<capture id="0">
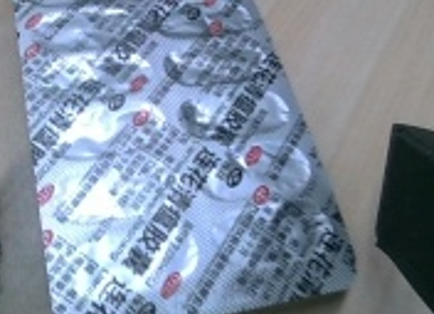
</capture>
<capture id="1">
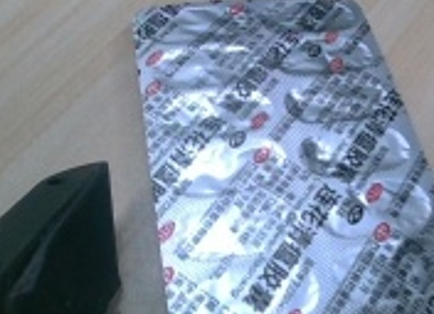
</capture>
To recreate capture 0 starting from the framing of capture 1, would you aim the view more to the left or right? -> right
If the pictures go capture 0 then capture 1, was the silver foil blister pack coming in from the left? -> yes
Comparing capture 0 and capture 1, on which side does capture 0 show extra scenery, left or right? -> right
